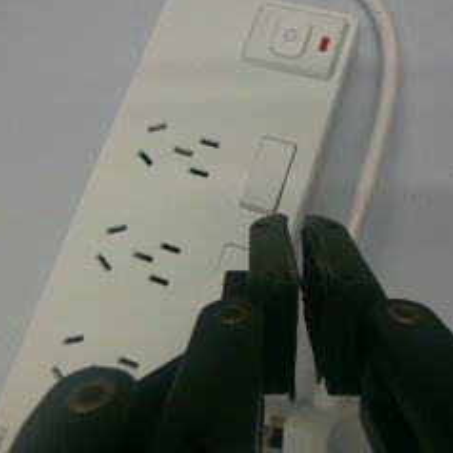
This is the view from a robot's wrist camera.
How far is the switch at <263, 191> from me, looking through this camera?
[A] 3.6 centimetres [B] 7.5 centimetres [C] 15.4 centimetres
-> [C]
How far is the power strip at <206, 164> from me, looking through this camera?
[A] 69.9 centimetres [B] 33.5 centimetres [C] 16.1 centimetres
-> [C]
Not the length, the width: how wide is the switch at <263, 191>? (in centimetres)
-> 1.3 centimetres.
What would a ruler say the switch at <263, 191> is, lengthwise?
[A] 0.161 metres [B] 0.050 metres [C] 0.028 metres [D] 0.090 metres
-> [C]
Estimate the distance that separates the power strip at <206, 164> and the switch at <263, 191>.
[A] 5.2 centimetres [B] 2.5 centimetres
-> [B]
